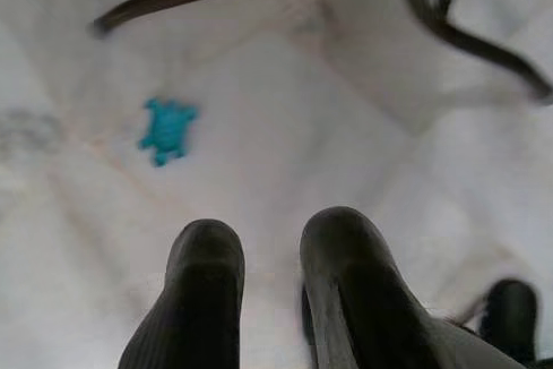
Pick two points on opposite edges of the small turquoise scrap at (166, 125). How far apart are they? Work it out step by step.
Physical size ≈ 9.5 cm
Endpoints: (155, 166), (174, 100)
Size in pixels = √((174 − 155)² + (166 − 100)²) = 69 px
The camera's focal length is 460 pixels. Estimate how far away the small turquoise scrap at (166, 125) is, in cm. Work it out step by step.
Distance from the camera = focal length × physical size / size in pixels = 460 × 9.5 / 69 = 63.3 cm
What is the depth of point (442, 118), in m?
0.617
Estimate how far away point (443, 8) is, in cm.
54.5
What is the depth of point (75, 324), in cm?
64.0
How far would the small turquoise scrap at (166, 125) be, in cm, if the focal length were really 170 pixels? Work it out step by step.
Distance from the camera = focal length × physical size / size in pixels = 170 × 9.5 / 69 = 23.4 cm
